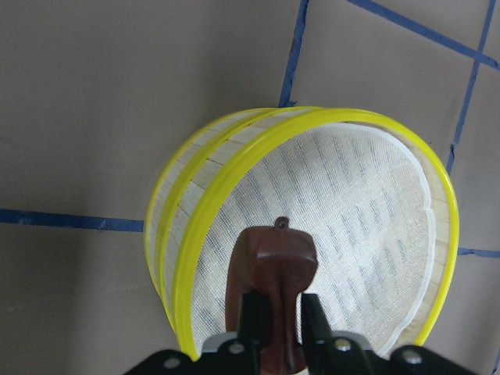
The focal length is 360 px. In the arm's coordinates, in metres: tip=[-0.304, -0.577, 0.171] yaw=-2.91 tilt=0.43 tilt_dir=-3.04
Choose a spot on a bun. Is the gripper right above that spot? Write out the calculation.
Bun: pixel (274, 262)
Spot straight below the gripper: (280, 318)
Offset right in the image ≈ -0.005 m
Offset up in the image ≈ 0.029 m
Image right, in the arm's axes = (cos(yaw), sin(yaw)) = (cos(-2.91), sin(-2.91)) = (-0.973, -0.230)
Image up, in the arm's axes = (-sin(yaw), cos(yaw)) = (0.230, -0.973)
Move = offset right × image right + offset up × image up = -0.005 × (-0.973, -0.230) + 0.029 × (0.230, -0.973) = (0.012, -0.027) m
Goal = tip + move = (-0.304, -0.577) + (0.012, -0.027) = (-0.292, -0.604) m
Distance to move = √(0.012² + (-0.027)²) = 0.030 m
Lined up (within 0.02 m)? 0.030 ≥ 0.02, so no
